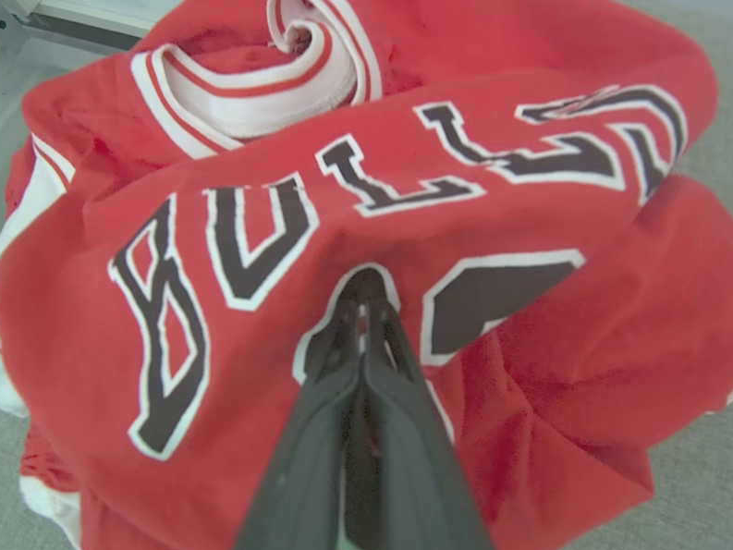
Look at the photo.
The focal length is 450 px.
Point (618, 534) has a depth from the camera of 5.9 in.
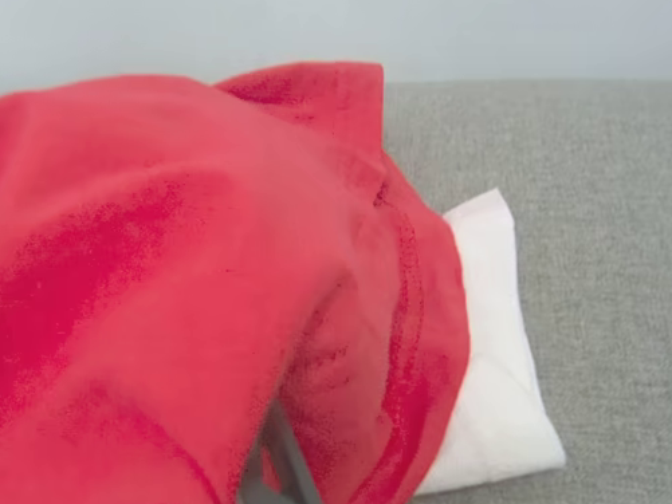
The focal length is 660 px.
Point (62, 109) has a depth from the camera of 5.2 in.
